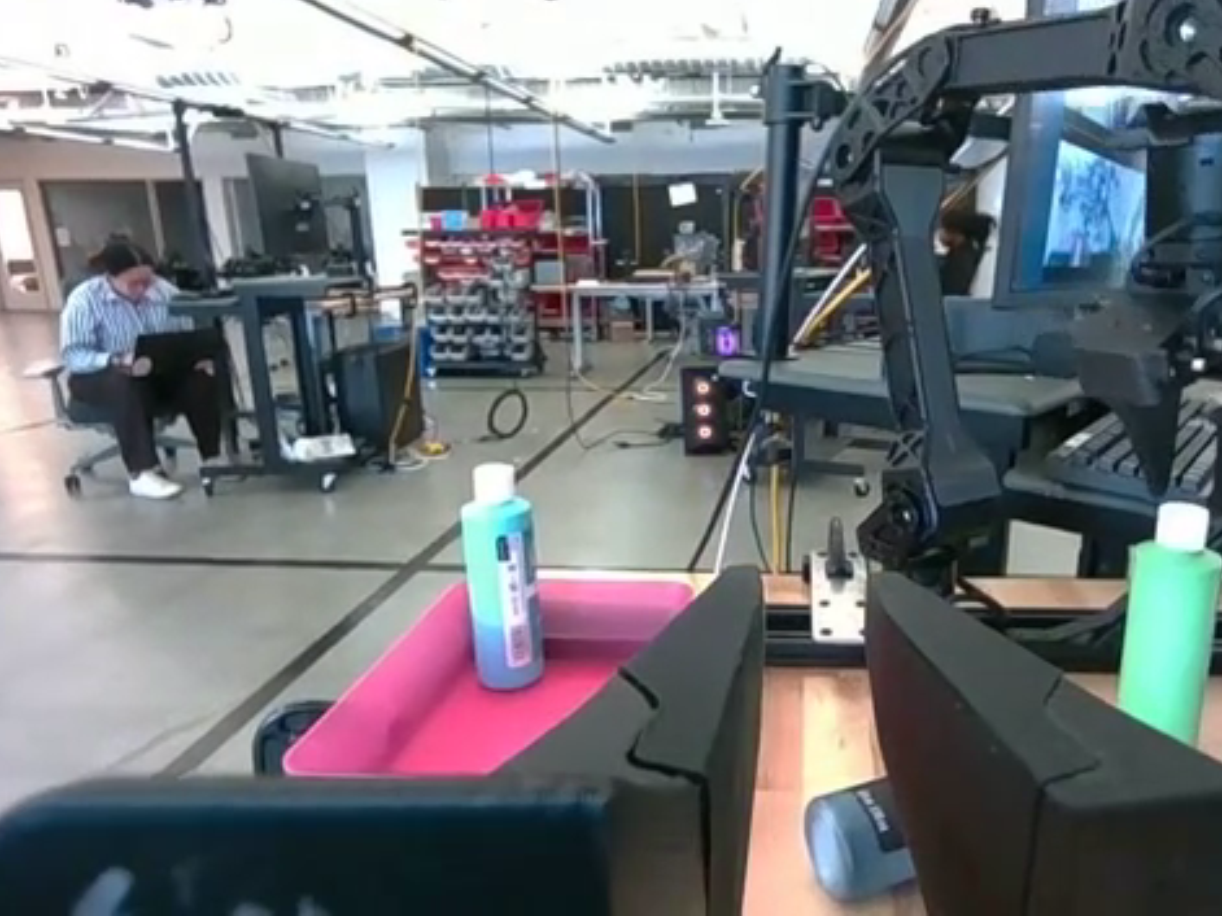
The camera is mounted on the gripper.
In screen terms, is the pink tray at (416, 722) up or down from the bottle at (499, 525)?
Down
Is the bottle too wide to go between the gripper's fingers at their full opening of 3 inches? True or false?
False
Which way must the pink tray at (416, 722) move to be centred horizontally in the photo, right or left?
Right
